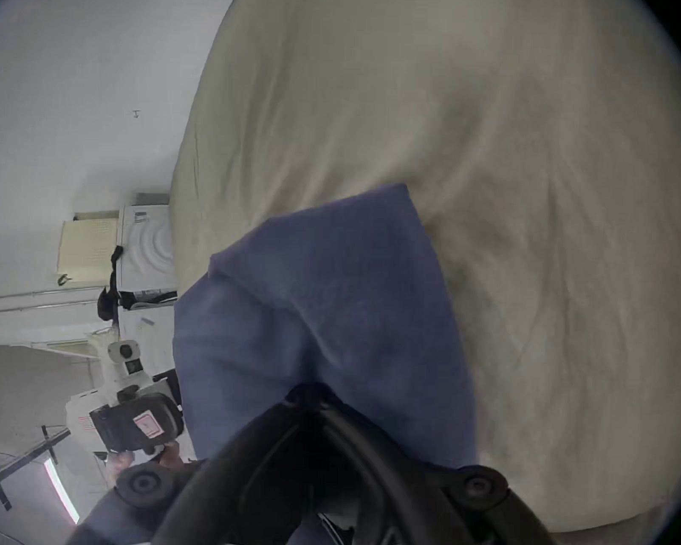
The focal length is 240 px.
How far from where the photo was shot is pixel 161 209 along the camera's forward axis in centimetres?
117.0

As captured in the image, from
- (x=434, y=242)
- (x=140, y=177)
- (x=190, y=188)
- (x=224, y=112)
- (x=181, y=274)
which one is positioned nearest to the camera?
(x=434, y=242)

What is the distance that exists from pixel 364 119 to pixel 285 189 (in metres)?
0.070

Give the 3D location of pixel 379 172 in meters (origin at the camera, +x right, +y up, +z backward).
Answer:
(0.016, 0.040, -0.091)

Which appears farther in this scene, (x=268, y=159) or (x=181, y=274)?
(x=181, y=274)

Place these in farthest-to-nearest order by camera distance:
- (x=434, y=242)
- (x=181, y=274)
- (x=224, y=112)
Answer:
(x=181, y=274) > (x=224, y=112) > (x=434, y=242)

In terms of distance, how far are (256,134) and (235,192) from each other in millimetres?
64

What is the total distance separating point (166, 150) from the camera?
0.959 metres

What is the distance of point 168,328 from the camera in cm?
99.4

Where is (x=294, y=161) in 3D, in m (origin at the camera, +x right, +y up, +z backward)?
(-0.027, 0.067, -0.134)

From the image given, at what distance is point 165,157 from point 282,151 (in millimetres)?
1370

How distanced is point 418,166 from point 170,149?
1424mm

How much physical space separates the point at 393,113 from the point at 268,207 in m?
0.109

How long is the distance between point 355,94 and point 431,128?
47 mm

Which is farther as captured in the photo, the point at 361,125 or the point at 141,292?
the point at 141,292

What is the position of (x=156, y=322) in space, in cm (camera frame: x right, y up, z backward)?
(-92.4, -24.9, -96.3)

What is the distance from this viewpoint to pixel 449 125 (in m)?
0.067

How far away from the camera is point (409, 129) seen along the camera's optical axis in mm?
78

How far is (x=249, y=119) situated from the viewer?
0.180 m

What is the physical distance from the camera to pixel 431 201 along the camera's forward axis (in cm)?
7.8

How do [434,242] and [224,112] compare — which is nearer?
[434,242]

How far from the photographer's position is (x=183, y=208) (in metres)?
0.537

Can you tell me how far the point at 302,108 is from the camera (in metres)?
0.123
